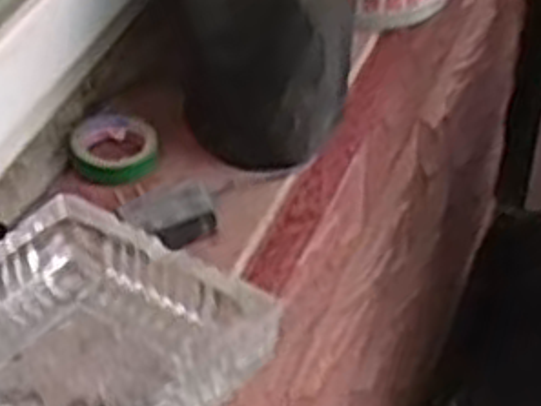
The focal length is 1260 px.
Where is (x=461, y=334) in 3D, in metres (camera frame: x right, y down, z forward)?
(0.302, 0.207, 2.021)

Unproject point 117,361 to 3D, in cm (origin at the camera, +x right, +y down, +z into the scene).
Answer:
(-7.7, 7.9, 62.9)

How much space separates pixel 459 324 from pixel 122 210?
1409 millimetres

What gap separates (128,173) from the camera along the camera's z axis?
759 millimetres

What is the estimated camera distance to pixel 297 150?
2.502ft

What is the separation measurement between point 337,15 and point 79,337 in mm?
242

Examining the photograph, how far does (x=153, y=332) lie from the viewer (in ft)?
2.118

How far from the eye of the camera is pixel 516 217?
2.281 meters

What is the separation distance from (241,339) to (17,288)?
0.123 m

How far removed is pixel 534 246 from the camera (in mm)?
2190

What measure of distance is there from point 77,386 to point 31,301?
65mm

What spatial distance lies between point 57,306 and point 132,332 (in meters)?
0.045

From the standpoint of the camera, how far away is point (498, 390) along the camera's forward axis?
200.3 centimetres

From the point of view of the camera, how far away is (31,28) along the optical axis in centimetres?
67.2

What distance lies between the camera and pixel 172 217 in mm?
698

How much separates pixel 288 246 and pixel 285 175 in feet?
0.219

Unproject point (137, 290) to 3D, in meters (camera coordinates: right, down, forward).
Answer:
(-0.070, 0.046, 0.664)

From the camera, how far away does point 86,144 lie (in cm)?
76.8
